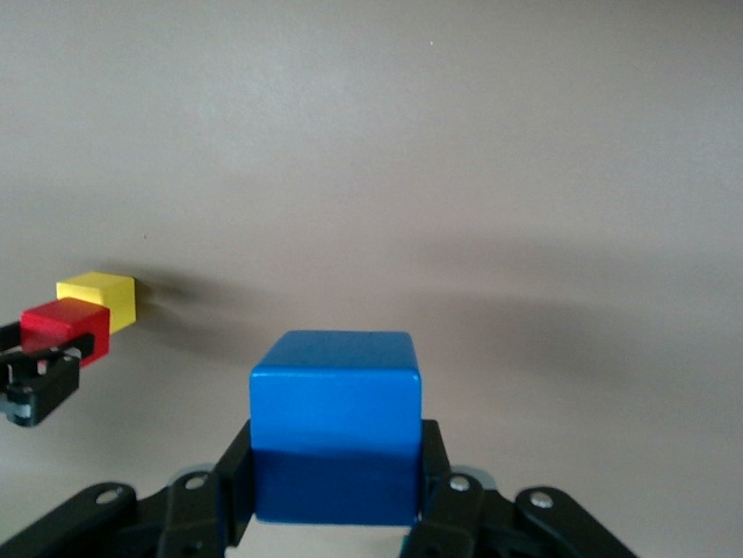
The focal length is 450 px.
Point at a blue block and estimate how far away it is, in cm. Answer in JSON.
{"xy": [333, 394], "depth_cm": 12.8}
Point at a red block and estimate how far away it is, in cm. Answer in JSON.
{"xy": [50, 324], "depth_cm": 38.0}
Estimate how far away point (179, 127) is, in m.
0.42
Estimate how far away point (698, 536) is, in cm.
45.8
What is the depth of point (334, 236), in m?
0.43
